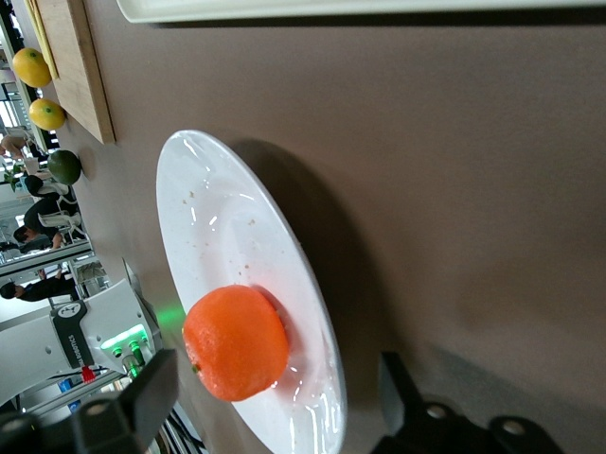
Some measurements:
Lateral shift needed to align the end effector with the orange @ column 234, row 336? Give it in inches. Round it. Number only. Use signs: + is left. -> 1
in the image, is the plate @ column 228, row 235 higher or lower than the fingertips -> higher
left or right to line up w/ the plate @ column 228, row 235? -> left
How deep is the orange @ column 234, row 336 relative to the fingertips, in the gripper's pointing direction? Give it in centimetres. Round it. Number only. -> 5
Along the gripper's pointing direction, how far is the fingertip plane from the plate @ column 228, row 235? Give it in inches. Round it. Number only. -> 4
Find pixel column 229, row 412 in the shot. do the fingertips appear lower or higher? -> higher
